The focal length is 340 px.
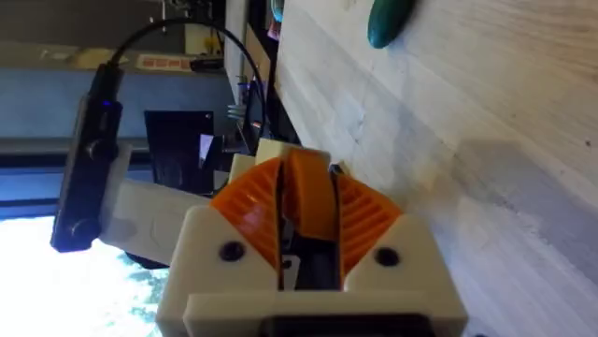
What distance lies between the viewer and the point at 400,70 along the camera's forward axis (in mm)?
359

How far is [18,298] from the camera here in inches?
107.60

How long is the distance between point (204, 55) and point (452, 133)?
3764 millimetres

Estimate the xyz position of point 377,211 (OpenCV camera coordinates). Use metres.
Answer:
(0.036, 0.023, 0.167)

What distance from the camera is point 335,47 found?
0.512 meters

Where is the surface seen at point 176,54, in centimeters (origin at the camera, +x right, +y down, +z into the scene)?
(-130.2, -111.4, 350.5)

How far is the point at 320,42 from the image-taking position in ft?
1.882

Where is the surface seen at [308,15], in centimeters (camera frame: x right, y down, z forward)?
(1.0, -26.9, 62.2)

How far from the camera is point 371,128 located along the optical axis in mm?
417

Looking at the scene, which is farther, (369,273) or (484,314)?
(484,314)

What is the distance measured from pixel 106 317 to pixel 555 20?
354.5 cm

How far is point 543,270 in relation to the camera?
0.713 feet

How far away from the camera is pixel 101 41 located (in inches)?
139.33

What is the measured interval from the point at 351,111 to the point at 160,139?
5.933 feet

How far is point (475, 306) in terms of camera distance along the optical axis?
0.270 meters

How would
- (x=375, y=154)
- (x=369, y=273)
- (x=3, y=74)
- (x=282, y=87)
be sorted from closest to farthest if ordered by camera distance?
(x=369, y=273), (x=375, y=154), (x=282, y=87), (x=3, y=74)

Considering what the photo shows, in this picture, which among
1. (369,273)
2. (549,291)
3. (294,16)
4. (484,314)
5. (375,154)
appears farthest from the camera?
(294,16)

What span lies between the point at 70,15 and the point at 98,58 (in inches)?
28.29

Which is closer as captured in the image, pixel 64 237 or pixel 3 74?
pixel 64 237

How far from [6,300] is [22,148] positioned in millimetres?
1224

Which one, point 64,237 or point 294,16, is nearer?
point 64,237

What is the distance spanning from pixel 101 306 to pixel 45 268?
555 millimetres

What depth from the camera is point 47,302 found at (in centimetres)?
279.0
